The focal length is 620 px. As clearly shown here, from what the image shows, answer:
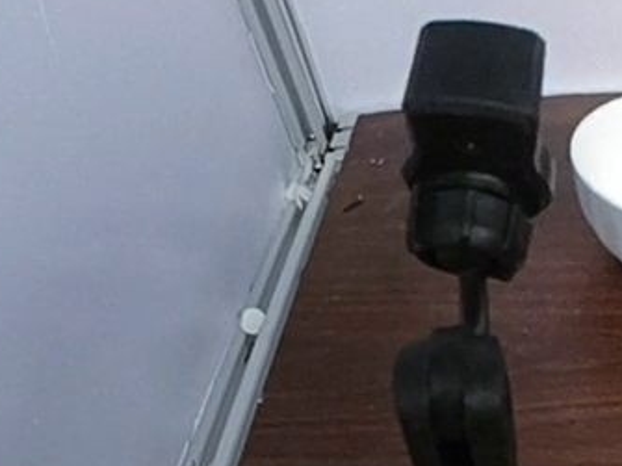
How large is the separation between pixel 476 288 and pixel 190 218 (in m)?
0.24

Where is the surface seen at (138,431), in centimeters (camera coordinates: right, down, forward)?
(-8.5, 9.5, 28.6)

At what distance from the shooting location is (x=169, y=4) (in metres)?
0.36

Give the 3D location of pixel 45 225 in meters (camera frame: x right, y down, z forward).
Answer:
(-0.113, -0.006, 0.251)

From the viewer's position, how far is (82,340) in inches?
10.40

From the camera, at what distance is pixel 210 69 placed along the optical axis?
1.309 feet

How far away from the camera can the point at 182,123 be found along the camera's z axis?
0.36 metres

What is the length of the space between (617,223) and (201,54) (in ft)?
0.89

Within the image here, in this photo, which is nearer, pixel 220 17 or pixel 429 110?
pixel 429 110

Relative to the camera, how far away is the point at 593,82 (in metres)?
0.45

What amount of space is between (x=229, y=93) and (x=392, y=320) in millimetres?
200

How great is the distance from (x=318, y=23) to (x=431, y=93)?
39.5 cm

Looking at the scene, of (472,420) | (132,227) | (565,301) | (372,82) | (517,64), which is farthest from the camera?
(372,82)

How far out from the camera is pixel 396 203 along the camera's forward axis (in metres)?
0.39

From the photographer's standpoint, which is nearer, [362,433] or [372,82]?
[362,433]

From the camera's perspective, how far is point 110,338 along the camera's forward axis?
11.08 inches

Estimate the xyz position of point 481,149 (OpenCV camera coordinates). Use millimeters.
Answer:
(34, -17, 123)

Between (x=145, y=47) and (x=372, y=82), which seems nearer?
(x=145, y=47)

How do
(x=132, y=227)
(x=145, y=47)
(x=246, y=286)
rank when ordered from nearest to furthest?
(x=132, y=227)
(x=145, y=47)
(x=246, y=286)

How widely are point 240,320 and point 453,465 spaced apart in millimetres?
301

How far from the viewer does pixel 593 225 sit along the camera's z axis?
0.26 m

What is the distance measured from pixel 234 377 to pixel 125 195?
0.412 feet

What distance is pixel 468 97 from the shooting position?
0.11m
